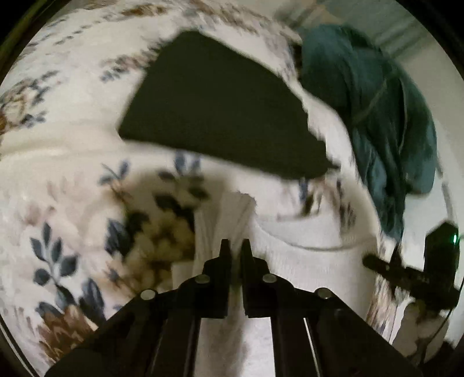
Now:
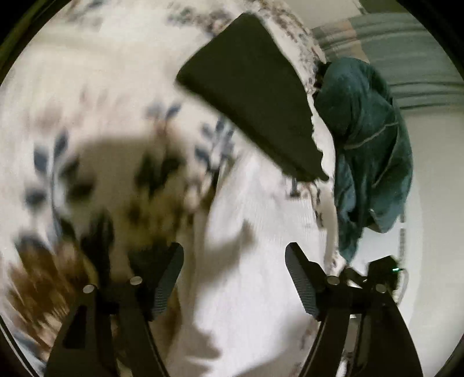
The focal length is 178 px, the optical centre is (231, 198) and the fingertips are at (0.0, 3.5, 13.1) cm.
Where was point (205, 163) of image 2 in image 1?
[172, 208]
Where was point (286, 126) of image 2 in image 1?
[269, 127]
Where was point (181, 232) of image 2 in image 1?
[161, 284]
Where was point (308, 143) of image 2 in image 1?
[302, 138]
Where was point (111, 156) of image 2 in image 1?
[82, 232]
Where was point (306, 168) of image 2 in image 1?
[307, 166]
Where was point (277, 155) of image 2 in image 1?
[265, 165]
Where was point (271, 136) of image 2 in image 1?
[250, 148]
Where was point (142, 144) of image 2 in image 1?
[104, 212]
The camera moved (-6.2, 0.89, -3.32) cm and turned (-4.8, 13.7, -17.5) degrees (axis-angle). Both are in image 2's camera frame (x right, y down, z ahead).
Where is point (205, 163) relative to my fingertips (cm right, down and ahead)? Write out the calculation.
Match in image 1: (172, 208)
Lens distortion: small
Without the rotation = (172, 208) rotated by (4.8, -13.7, 17.5) degrees = (122, 166)
Shift in x = 122 - 205 = -83 px
Pixels from centre = 122 - 231 = -109 px
Depth = (focal length × move right - pixels from centre × move ahead) / shift = (178 × (-6.2) - (-109) × (-3.32)) / (-83) = (-1103.6 - 361.88) / (-83) = -1465.48 / (-83) = 17.7 cm
Right of the camera = (x - centre x) × depth / focal length = (205 - 231) × 17.7 / 178 = -2.6 cm
Down from the camera = (y - centre y) × depth / focal length = (163 - 198) × 17.7 / 178 = -3.5 cm
Offset = (right, down, depth) - fingertips = (-2.6, -3.5, 17.7) - (0.0, 3.5, 13.1) = (-2.6, -7.0, 4.6) cm
Between the fingers? no
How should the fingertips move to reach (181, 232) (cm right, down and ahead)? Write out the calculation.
Match in image 1: (161, 284)
Lens distortion: too large to triangulate
Depth by eye ≈ 15.2 cm
Right of the camera ≈ -4.5 cm
Down from the camera ≈ 3.0 cm
Offset = (right, down, depth) - fingertips = (-4.5, 3.0, 15.2) - (0.0, 3.5, 13.1) = (-4.5, -0.5, 2.1) cm
Between the fingers? no
